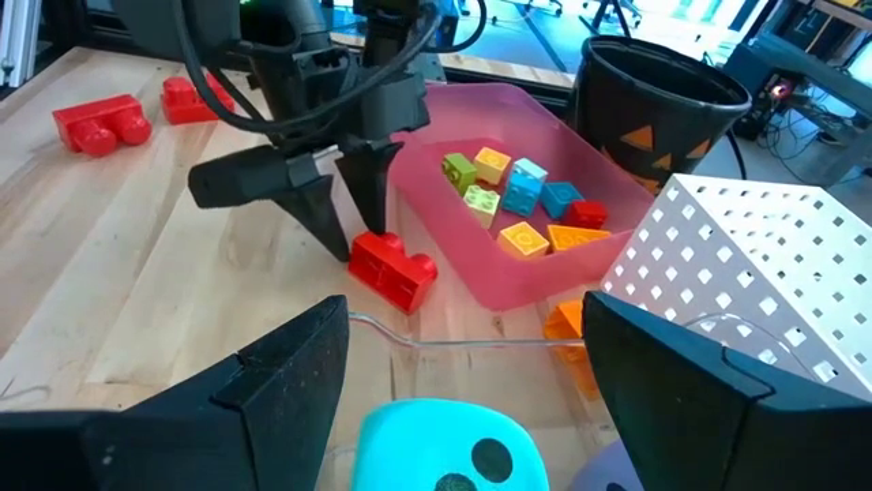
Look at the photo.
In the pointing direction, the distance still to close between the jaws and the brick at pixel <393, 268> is 0.20 m.
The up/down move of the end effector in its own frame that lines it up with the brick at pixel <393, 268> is 0.07 m down.
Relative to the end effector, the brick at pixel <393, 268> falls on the left.
